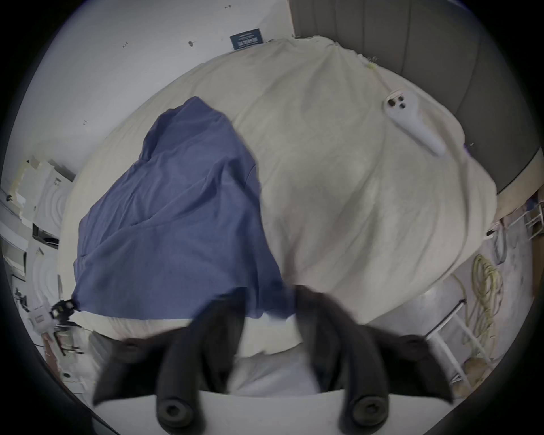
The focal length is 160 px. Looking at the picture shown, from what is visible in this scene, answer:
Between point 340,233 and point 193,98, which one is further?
point 193,98

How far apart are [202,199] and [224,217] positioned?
0.153 ft

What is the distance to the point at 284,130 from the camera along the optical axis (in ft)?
0.70

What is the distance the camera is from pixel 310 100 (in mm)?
225

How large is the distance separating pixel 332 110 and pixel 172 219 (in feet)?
0.98

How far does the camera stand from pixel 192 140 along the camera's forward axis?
256mm

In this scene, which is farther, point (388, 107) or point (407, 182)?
point (388, 107)

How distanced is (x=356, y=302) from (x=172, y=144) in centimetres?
39.7

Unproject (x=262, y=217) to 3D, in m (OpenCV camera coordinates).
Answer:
(-0.011, 0.000, 0.181)

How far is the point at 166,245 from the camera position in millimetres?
200

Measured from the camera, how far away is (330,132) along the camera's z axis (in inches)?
7.76

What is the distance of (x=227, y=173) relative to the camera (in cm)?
19.9

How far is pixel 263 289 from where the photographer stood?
0.15 metres

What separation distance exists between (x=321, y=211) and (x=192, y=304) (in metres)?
0.19

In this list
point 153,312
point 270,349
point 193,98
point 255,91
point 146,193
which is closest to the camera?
point 270,349

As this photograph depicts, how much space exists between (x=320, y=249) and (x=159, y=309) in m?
0.24

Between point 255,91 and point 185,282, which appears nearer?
point 185,282

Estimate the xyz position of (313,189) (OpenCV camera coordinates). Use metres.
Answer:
(0.047, -0.032, 0.177)

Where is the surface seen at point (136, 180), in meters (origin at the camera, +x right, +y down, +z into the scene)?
(-0.301, -0.082, 0.266)

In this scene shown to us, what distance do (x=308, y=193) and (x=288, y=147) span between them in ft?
0.24

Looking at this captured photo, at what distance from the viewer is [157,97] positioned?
49.9 centimetres

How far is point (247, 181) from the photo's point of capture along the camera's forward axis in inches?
7.75

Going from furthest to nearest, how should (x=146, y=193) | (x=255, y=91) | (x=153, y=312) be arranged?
(x=255, y=91)
(x=146, y=193)
(x=153, y=312)
